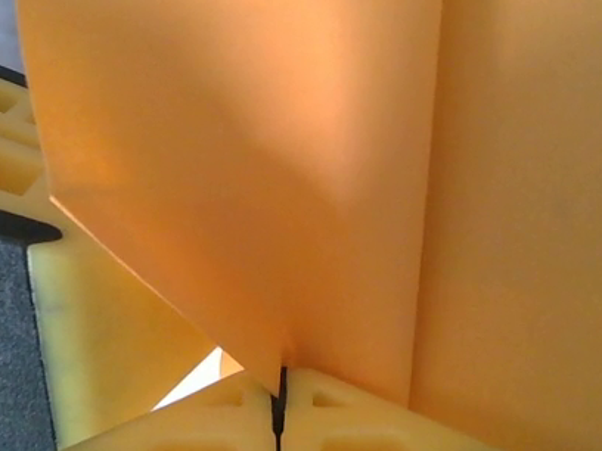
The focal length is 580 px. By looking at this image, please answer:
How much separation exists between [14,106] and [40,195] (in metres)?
0.030

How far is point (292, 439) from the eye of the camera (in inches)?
2.77

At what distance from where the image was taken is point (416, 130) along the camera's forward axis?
0.076 meters

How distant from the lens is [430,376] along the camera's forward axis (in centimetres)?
8.8

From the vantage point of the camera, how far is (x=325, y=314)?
3.40 inches

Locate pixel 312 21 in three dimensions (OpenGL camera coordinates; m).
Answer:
(0.001, 0.025, -0.070)

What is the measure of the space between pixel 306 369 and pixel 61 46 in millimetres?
57

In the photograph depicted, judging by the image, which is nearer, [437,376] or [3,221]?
[3,221]

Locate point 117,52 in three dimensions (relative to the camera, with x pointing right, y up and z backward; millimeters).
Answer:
(-23, 22, -70)

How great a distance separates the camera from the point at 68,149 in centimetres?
7.2

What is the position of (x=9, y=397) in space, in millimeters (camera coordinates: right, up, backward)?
(-36, -21, -72)

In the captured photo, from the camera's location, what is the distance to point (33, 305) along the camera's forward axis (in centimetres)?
6.6

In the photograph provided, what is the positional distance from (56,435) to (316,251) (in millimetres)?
42

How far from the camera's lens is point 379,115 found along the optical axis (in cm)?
7.5

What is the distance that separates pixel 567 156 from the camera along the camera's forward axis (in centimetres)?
7.1

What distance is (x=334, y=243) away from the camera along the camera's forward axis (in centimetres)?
8.2

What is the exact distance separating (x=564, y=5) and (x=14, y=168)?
7.3 cm

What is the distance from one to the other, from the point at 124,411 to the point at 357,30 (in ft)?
0.192
